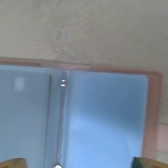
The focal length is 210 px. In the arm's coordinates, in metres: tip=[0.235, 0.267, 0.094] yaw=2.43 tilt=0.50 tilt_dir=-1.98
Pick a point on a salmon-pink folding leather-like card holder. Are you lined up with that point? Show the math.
Salmon-pink folding leather-like card holder: pixel (153, 120)
Where the gripper would land: (96, 135)
Offset right in the picture ≈ 0.045 m
Offset up in the picture ≈ 0.012 m
Picture right, in the arm's axes = (cos(yaw), sin(yaw)) = (cos(2.43), sin(2.43)) = (-0.757, 0.653)
Picture up, in the arm's axes = (-sin(yaw), cos(yaw)) = (-0.653, -0.757)
Move = offset right * picture right + offset up * picture up = 0.045 * (-0.757, 0.653) + 0.012 * (-0.653, -0.757) = (-0.042, 0.020) m
Goal = tip + move = (0.235, 0.267) + (-0.042, 0.020) = (0.193, 0.287) m
Distance to move = sqrt((-0.042)^2 + 0.020^2) = 0.047 m
Lined up (within 0.02 m)? 0.047 >= 0.02, so no
